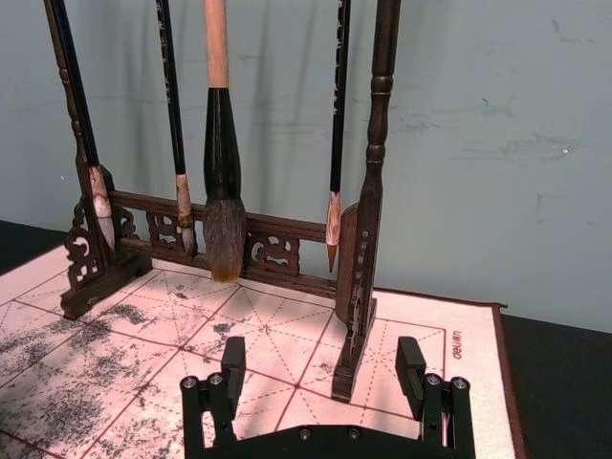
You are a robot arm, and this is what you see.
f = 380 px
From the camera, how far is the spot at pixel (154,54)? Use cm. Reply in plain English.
Looking through the camera, the spot at pixel (154,54) is about 38.1 cm away.
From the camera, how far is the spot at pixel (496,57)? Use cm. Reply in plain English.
Looking through the camera, the spot at pixel (496,57) is about 29.3 cm away.
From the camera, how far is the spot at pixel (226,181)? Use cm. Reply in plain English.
Looking through the camera, the spot at pixel (226,181) is about 25.9 cm away.
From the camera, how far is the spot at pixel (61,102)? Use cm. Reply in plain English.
Looking through the camera, the spot at pixel (61,102) is about 44.3 cm away.
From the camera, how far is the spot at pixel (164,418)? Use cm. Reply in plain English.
Looking through the camera, the spot at pixel (164,418) is about 24.7 cm away.
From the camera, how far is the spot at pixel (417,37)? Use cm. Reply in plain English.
Looking through the camera, the spot at pixel (417,37) is about 30.4 cm away.
